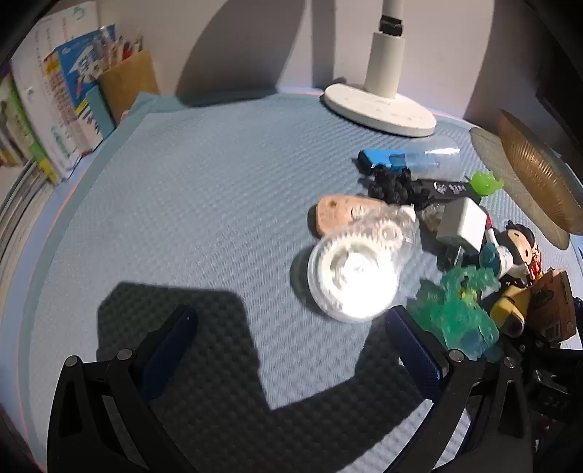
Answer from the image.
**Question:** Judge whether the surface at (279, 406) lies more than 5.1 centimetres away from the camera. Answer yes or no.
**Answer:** Yes

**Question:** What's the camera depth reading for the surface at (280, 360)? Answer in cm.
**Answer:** 9.9

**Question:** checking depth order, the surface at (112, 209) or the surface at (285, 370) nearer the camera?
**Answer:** surface at (285, 370)

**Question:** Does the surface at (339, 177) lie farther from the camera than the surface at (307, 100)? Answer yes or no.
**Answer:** No

